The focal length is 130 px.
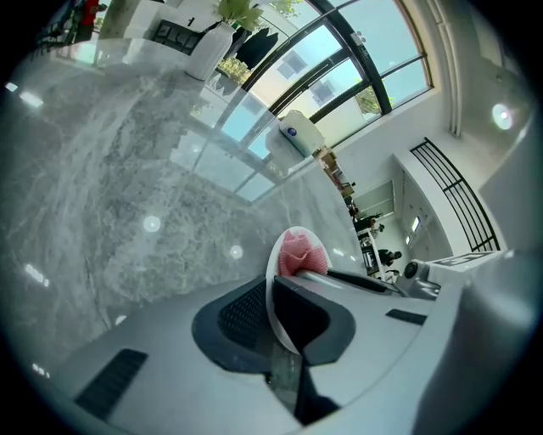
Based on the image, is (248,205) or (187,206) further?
(248,205)

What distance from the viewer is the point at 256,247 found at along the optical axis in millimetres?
119

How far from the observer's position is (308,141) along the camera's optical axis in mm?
359

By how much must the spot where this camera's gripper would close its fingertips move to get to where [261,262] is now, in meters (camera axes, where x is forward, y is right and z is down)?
(0.005, -0.015, -0.006)

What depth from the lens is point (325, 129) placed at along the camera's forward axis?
8.897 feet

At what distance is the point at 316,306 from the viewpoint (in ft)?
0.20

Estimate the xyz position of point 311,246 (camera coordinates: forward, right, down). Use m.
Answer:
(0.115, 0.040, 0.032)

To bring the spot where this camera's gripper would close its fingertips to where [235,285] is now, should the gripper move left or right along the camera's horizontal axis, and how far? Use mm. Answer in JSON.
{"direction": "left", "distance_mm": 34}

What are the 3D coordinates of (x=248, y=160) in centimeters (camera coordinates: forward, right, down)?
(16.9, -2.9, -7.3)

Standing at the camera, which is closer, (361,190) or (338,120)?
(338,120)

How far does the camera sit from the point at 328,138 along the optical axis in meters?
2.88

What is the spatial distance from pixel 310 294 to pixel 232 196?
0.11 meters

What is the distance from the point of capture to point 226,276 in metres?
0.09

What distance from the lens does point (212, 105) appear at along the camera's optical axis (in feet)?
0.54

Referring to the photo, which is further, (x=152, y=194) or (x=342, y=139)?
(x=342, y=139)

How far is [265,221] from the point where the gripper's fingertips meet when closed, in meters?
0.06

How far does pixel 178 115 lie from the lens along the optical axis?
0.363 ft

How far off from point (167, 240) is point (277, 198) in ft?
0.46

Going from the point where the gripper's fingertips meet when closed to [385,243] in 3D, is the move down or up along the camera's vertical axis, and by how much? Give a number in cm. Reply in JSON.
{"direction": "down", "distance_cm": 118.8}

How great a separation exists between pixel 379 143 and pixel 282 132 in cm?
386.5

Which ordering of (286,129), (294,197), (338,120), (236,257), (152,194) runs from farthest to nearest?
(338,120) → (286,129) → (294,197) → (236,257) → (152,194)

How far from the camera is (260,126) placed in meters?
0.26

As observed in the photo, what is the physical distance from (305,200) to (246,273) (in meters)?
0.19

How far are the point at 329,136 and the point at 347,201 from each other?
2.23 meters

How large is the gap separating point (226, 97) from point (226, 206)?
10.66 inches

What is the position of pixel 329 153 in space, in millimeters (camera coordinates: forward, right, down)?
(2707, 1434, -1405)

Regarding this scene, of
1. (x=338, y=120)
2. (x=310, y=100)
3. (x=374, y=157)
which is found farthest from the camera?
(x=374, y=157)
